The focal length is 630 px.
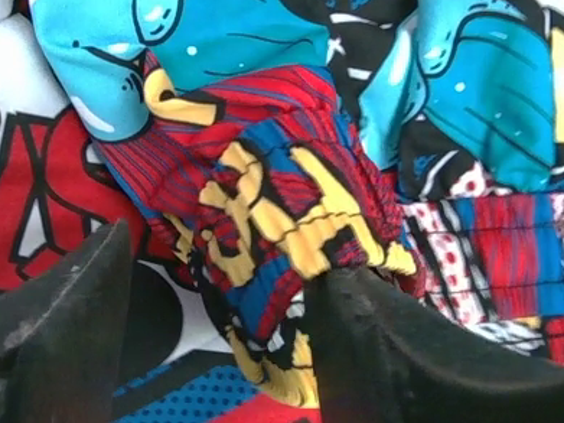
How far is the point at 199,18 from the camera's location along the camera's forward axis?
0.506 feet

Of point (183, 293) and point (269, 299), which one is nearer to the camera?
point (269, 299)

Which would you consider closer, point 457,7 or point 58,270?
point 58,270

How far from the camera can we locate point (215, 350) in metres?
0.186

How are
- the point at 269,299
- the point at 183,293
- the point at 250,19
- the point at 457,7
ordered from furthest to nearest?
the point at 457,7
the point at 183,293
the point at 250,19
the point at 269,299

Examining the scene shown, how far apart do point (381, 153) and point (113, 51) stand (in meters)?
0.097

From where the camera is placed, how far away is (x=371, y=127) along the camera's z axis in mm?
205

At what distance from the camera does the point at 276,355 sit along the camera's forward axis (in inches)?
5.43

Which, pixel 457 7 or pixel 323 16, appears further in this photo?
pixel 457 7

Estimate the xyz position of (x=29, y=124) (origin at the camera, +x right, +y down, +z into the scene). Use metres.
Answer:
(-0.064, -0.022, 0.151)

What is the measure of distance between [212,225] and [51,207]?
0.053 m

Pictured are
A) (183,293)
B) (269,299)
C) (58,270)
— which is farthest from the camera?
(183,293)

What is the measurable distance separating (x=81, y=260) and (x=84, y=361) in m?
0.021

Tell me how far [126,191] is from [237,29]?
51 millimetres

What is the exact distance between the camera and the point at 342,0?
20.8 centimetres

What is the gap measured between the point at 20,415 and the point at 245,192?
69 mm

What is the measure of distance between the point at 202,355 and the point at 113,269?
6.6cm

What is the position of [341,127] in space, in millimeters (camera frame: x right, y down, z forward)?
(13, -19, 144)

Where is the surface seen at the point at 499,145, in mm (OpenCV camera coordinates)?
(70, -22, 210)

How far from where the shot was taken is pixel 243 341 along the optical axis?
5.65 inches

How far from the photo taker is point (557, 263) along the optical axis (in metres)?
0.215

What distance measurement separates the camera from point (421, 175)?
0.683 ft

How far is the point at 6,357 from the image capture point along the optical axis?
0.071m
